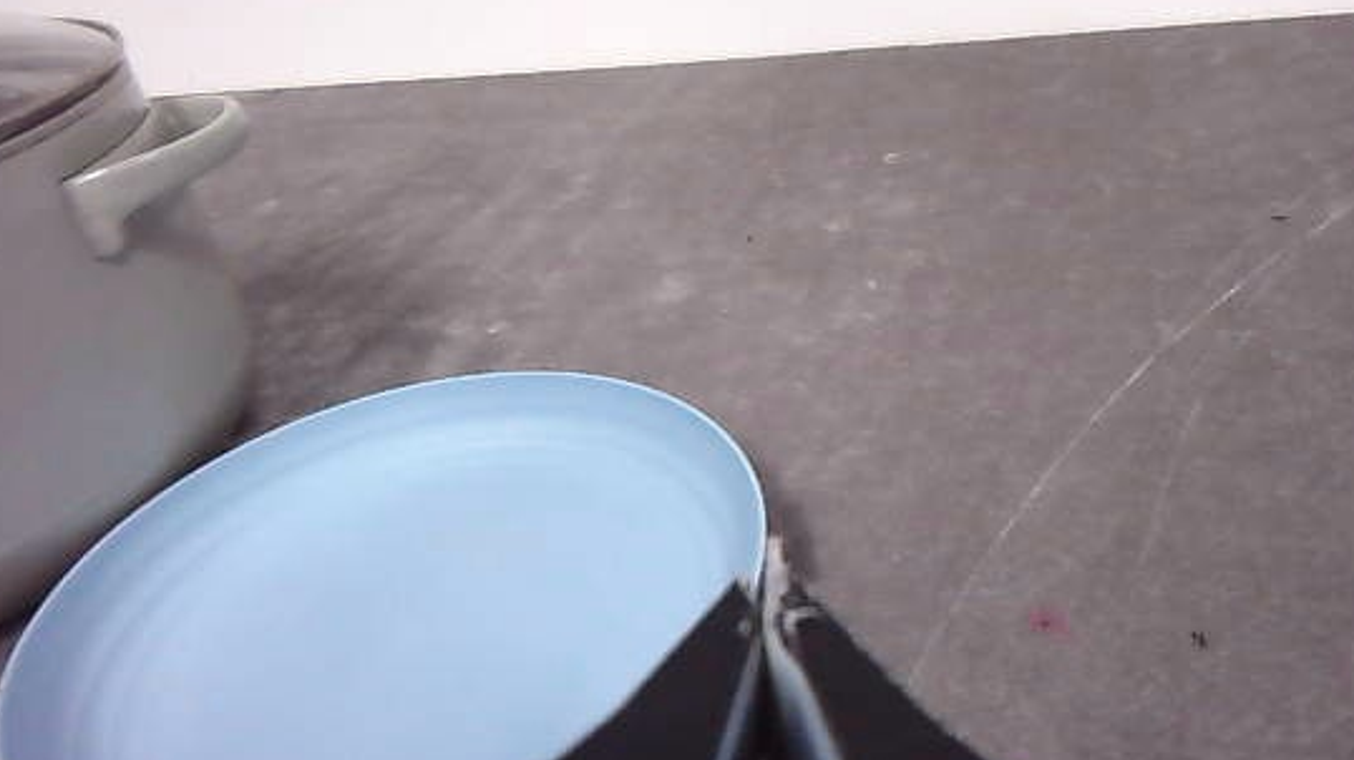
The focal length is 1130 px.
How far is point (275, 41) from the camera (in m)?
0.820
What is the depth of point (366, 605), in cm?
32.3
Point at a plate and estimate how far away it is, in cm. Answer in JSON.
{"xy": [376, 615], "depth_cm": 31.8}
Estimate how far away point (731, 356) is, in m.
0.429
